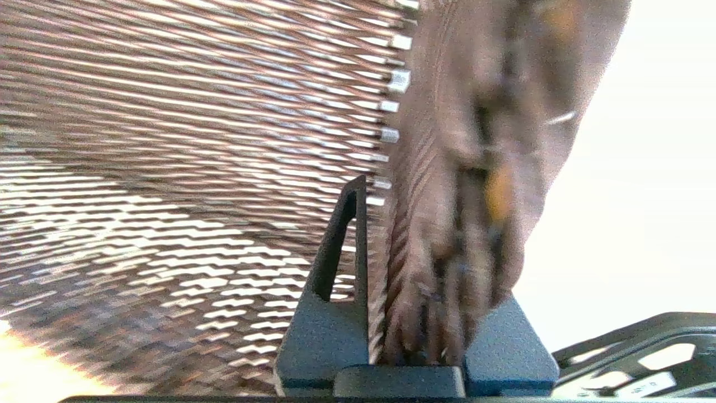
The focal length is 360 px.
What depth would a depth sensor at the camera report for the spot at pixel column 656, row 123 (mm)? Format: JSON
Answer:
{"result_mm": 195}
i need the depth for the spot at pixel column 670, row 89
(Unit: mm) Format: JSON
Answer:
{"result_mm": 186}
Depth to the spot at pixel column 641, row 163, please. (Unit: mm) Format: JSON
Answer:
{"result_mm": 207}
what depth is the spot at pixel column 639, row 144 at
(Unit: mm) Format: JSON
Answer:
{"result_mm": 202}
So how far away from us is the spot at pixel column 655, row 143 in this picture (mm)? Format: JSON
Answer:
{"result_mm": 200}
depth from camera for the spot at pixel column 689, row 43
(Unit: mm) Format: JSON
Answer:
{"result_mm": 175}
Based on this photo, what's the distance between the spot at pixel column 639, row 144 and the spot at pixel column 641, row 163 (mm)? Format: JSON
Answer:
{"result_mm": 13}
